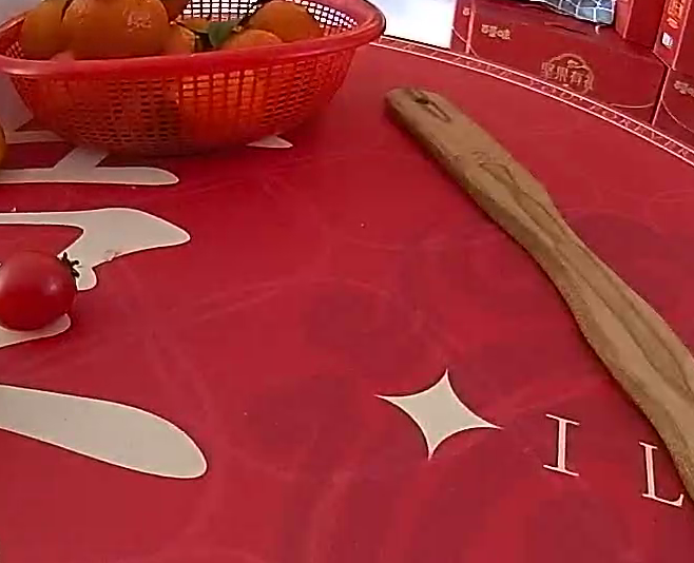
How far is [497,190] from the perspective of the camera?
232 millimetres

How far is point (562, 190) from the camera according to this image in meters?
0.260

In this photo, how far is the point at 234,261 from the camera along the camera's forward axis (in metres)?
0.194

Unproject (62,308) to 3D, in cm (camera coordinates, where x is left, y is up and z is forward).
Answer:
(7.4, -0.4, 16.1)

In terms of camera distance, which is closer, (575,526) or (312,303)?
(575,526)

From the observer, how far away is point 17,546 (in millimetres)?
112

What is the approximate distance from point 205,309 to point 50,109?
118 mm

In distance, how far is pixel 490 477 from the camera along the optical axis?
13.9 cm

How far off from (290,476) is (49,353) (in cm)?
7.4

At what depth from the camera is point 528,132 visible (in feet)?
1.006

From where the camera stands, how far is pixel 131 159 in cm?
24.7

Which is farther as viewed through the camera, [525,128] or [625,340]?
[525,128]

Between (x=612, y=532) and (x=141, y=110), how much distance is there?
0.196 metres

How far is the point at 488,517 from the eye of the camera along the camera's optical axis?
0.130 m

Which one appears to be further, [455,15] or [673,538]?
[455,15]

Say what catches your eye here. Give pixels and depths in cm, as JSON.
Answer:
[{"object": "long wooden stick", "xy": [662, 390], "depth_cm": 15.8}]

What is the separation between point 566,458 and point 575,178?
0.161 meters

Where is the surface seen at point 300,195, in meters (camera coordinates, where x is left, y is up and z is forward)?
(0.016, 0.031, 0.230)
